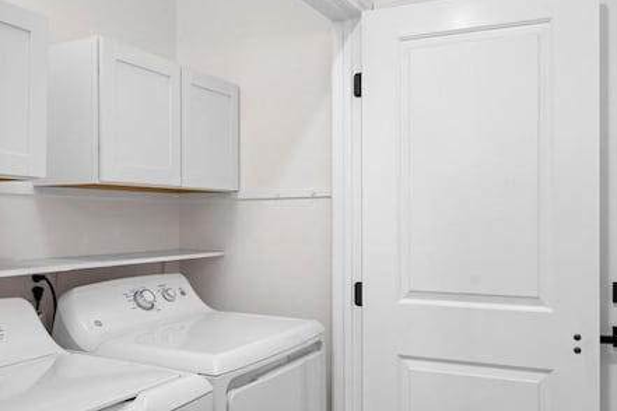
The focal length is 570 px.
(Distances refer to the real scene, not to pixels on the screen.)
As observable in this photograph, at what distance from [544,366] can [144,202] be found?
1716 millimetres

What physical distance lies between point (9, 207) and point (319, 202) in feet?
3.75

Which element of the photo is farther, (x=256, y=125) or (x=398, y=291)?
(x=256, y=125)

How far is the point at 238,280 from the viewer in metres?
2.54

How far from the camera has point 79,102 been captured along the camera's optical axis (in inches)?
73.8

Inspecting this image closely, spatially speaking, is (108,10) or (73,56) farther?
(108,10)

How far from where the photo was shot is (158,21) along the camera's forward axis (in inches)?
103

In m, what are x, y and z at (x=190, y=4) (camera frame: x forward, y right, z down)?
(2.69, -0.55, -0.94)

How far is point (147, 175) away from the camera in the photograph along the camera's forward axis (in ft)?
6.66

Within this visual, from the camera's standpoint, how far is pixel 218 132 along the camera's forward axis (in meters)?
2.42

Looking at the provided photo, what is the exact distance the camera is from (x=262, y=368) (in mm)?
1788

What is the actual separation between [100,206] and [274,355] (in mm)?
994

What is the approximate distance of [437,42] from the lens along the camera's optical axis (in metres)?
1.99

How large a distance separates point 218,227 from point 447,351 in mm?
1151

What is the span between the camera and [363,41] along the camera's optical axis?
6.94 ft

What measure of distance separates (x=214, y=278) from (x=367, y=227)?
851mm

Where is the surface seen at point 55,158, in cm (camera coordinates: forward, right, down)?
(192, -85, -16)

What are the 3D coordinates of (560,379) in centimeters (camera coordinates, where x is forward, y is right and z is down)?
(183, 80, 56)

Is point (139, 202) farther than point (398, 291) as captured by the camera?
Yes

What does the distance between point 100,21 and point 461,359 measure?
1.89 m

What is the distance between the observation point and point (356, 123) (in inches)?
85.2
